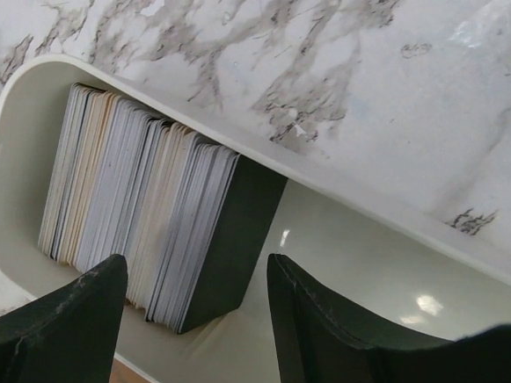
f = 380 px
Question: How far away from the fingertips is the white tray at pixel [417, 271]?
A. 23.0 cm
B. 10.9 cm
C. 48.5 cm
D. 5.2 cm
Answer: B

